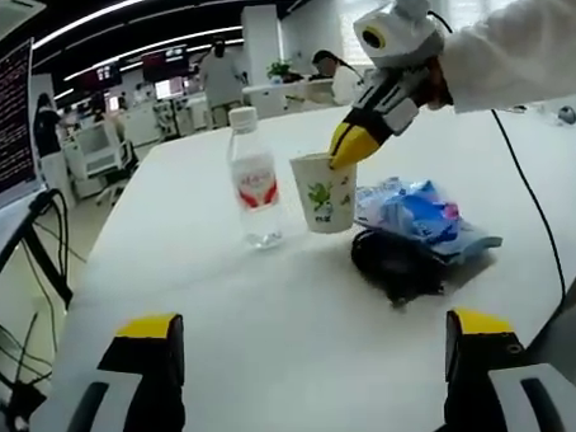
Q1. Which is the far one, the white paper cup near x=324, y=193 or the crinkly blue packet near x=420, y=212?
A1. The crinkly blue packet is further.

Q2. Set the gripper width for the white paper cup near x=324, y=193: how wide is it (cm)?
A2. It's about 6.1 cm across.

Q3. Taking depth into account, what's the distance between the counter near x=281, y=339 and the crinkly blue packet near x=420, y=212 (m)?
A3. About 0.229 m.

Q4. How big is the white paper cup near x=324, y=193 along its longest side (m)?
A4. I'd guess 0.090 m.

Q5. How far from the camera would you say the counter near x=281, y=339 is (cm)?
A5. 22.6 cm.

